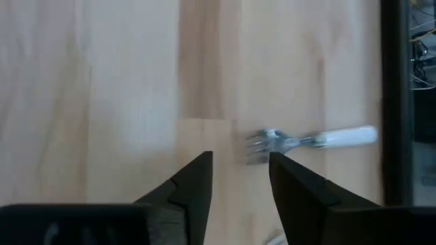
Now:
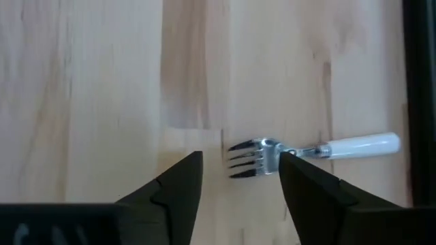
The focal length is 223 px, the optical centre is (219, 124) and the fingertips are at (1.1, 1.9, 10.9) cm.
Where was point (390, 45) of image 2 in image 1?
[370, 46]
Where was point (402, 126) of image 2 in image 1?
[377, 119]
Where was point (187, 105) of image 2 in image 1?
[202, 95]
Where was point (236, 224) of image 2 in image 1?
[245, 209]
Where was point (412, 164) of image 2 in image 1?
[384, 153]
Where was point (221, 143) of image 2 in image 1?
[232, 134]
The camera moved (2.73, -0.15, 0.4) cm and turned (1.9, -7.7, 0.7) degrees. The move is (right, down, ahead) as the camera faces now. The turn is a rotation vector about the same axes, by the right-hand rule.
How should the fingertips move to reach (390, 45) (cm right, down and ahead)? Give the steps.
Same point in image 1: (370, 46)
Lens distortion: small
With the camera's turn undone = (370, 46) rotated by (-1.9, 7.7, -0.7) degrees = (415, 44)
Disparity in x = 415 - 390 = 25 px
Pixels from centre = 415 - 219 = 196 px
Depth = (focal length × move right - pixels from centre × move ahead) / disparity = (223 × 2.73 - 196 × 0.4) / 25 = (608.79 - 78.4) / 25 = 530.39 / 25 = 21.2 cm
Right of the camera ≈ 16.4 cm
Down from the camera ≈ -7.6 cm
From the fingertips = (right, down, depth) - fingertips = (16.4, -7.6, 21.2) - (1.1, 1.9, 10.9) = (15.3, -9.5, 10.3) cm
Between the fingers? no
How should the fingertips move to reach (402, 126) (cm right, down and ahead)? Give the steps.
Same point in image 1: (377, 119)
Lens distortion: small
With the camera's turn undone = (377, 119) rotated by (-1.9, 7.7, -0.7) degrees = (427, 124)
Disparity in x = 427 - 402 = 25 px
Pixels from centre = 427 - 219 = 208 px
Depth = (focal length × move right - pixels from centre × move ahead) / disparity = (223 × 2.73 - 208 × 0.4) / 25 = (608.79 - 83.2) / 25 = 525.59 / 25 = 21.0 cm
Right of the camera ≈ 17.4 cm
Down from the camera ≈ 0.3 cm
From the fingertips = (right, down, depth) - fingertips = (17.4, 0.3, 21.0) - (1.1, 1.9, 10.9) = (16.3, -1.6, 10.1) cm
Between the fingers? no
